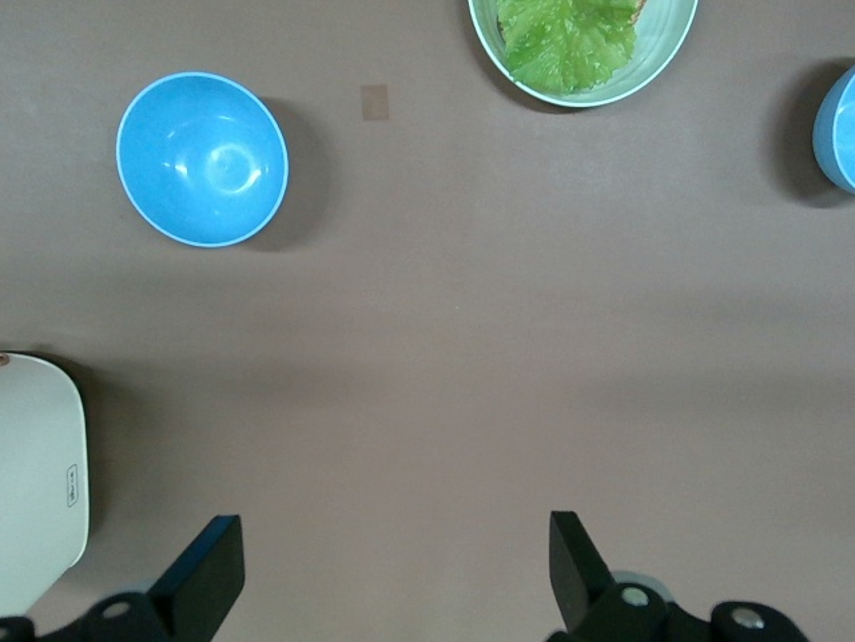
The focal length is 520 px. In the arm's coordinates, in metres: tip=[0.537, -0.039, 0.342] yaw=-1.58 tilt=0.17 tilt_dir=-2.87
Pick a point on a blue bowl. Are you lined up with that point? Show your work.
Blue bowl: pixel (201, 146)
Spot straight below the gripper: (404, 303)
Error right in the image ≈ -0.173 m
Error up in the image ≈ 0.147 m
Image right, in the arm's axes = (cos(yaw), sin(yaw)) = (cos(-1.58), sin(-1.58)) = (-0.009, -1.000)
Image up, in the arm's axes = (-sin(yaw), cos(yaw)) = (1.000, -0.009)
Move = error right · image right + error up · image up = -0.173 · (-0.009, -1.000) + 0.147 · (1.000, -0.009) = (0.149, 0.172) m
New position = tip + move = (0.537, -0.039) + (0.149, 0.172) = (0.686, 0.133) m
Length of the move = √(0.149² + 0.172²) = 0.228 m
Lined up (within 0.02 m)? 0.228 ≥ 0.02, so no
